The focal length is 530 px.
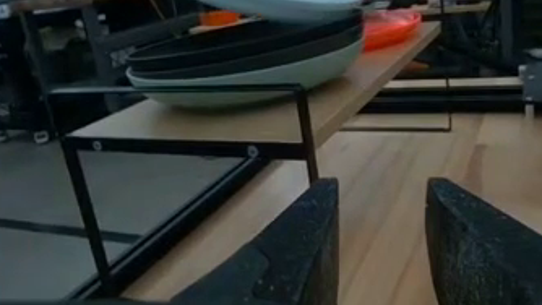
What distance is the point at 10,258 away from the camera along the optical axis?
254.5 centimetres

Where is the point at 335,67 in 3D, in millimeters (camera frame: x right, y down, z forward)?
(48, -62, 379)

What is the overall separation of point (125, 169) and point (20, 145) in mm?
1372

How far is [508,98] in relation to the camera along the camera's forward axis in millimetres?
702

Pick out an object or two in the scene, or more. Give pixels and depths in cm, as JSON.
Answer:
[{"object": "black plate", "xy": [245, 49], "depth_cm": 35.0}]

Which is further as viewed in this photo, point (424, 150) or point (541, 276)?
point (424, 150)

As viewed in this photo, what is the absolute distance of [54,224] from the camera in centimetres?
279.9

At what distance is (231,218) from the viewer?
566 mm

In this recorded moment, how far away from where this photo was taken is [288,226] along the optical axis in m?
0.081

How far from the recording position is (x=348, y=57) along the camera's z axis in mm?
384

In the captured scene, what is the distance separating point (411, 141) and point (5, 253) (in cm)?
240.3

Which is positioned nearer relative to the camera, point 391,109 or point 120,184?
point 391,109

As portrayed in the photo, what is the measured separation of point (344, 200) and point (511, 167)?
18.8 centimetres

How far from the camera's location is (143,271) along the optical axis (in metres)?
0.495

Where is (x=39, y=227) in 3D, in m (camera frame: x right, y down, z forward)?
(-1.122, 0.365, 2.789)

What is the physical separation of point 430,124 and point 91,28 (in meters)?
3.516

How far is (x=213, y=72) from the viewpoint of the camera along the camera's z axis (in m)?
0.356
